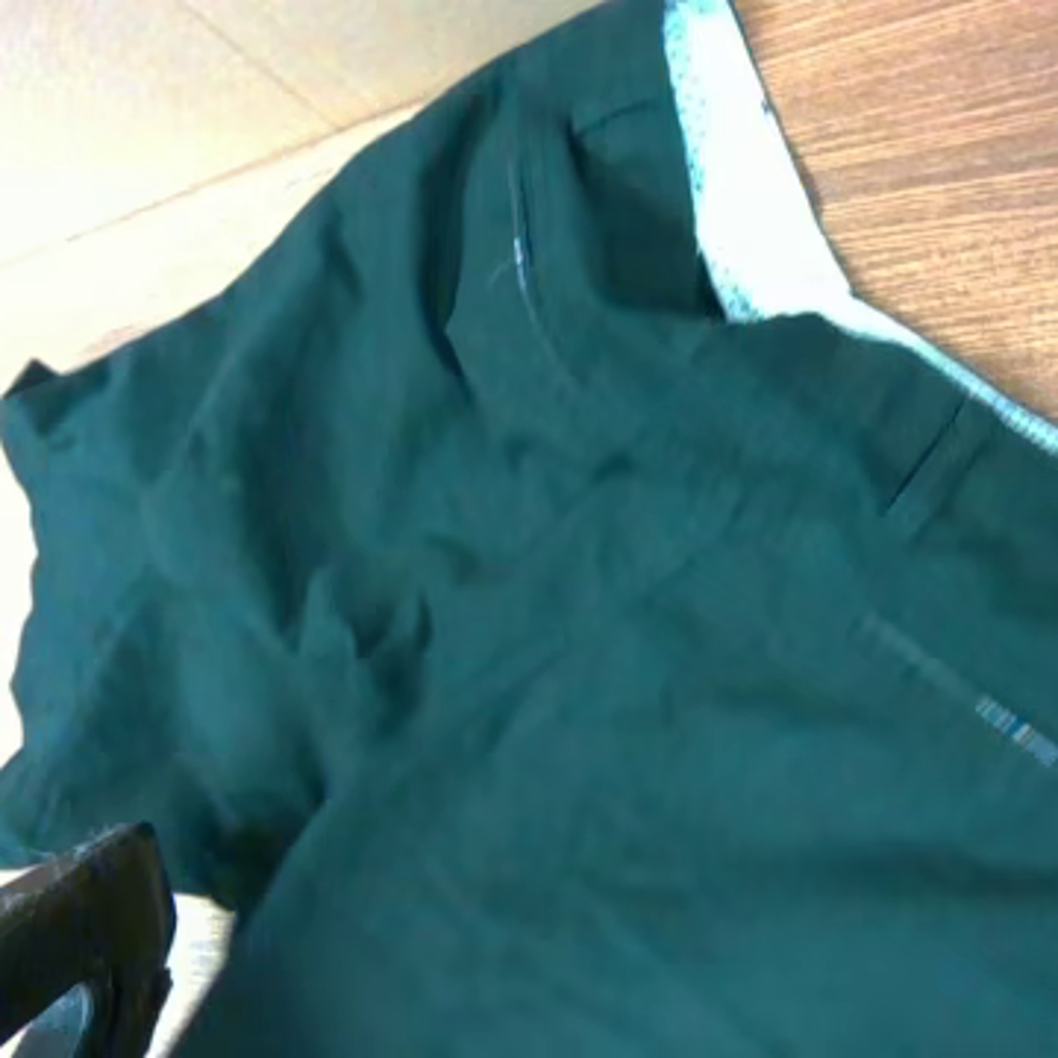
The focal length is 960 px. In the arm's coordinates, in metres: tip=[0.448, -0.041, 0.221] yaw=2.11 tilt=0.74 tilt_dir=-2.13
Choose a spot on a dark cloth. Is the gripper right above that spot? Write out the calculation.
Dark cloth: pixel (615, 662)
Going straight down, the gripper lands at: (929, 782)
Error right in the image ≈ -0.109 m
Error up in the image ≈ 0.040 m
Image right, in the arm's axes = (cos(yaw), sin(yaw)) = (cos(2.11), sin(2.11)) = (-0.513, 0.858)
Image up, in the arm's axes = (-sin(yaw), cos(yaw)) = (-0.858, -0.513)
Move = error right · image right + error up · image up = -0.109 · (-0.513, 0.858) + 0.040 · (-0.858, -0.513) = (0.022, -0.114) m
Goal = tip + move = (0.448, -0.041) + (0.022, -0.114) = (0.470, -0.155) m
Length of the move = √(0.022² + (-0.114)²) = 0.116 m
Lined up (within 0.02 m)? 0.116 ≥ 0.02, so no
